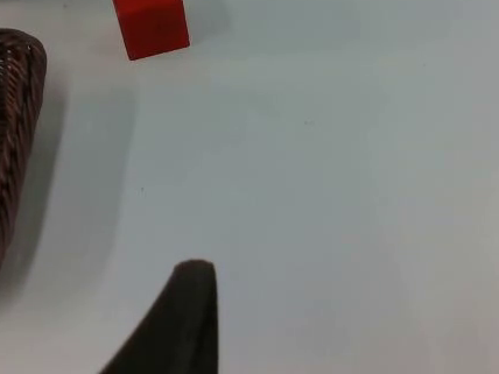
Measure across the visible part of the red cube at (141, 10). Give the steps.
Real span ≈ 4.9 cm
Endpoints: (116, 18), (182, 0)
Span in pixels = √((182 - 116)² + (18 - 0)²) = 68 px
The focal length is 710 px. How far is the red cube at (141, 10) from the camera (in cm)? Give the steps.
Depth = focal length × real span / span in pixels = 710 × 4.9 / 68 = 51.2 cm
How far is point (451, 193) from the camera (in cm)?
45.2
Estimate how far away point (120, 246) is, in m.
0.443
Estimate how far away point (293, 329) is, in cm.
40.1
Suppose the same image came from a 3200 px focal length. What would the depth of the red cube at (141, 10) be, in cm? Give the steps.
Depth = focal length × real span / span in pixels = 3200 × 4.9 / 68 = 230.6 cm
